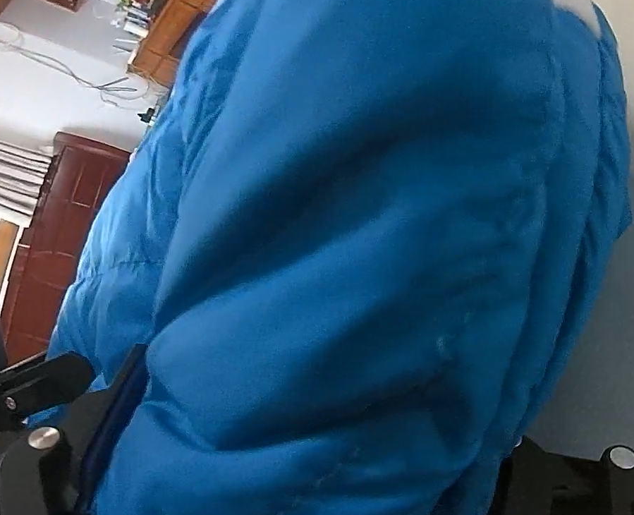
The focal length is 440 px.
The spot at x=156, y=35 is at a depth of 2.45 metres.
From the look of it, the spot at x=68, y=45 is 2.46 metres from the camera.
Seen from the camera, the spot at x=267, y=226 lies at a depth of 0.07 metres.
From the viewpoint of this photo, the spot at x=63, y=73 is 2.44 metres away.
The range from the camera to the spot at x=46, y=345 is 2.09 metres.
The estimated depth of the spot at x=25, y=144 from the camera is 2.24 metres.
From the viewpoint of this photo, the spot at x=50, y=92 is 2.37 metres away.
